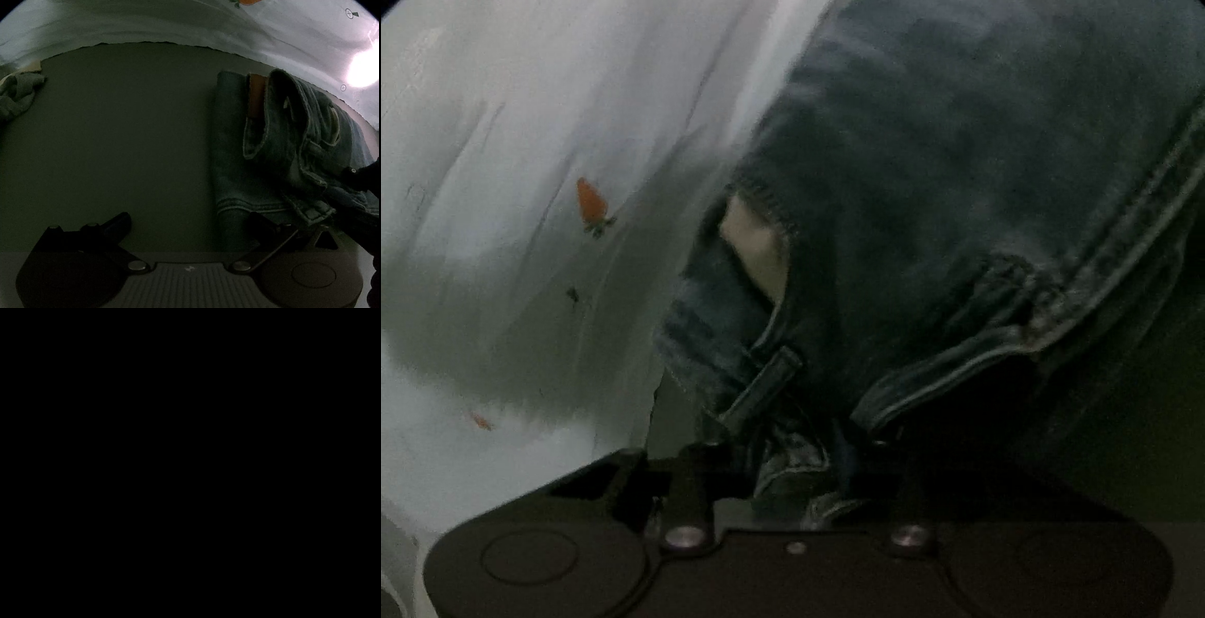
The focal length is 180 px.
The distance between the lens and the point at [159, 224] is 0.15 m.
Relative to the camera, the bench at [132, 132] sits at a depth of 0.19 m.
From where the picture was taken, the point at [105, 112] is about 0.20 m away.
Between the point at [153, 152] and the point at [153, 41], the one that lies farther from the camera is the point at [153, 41].
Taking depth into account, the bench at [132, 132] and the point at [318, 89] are 0.50 m apart.
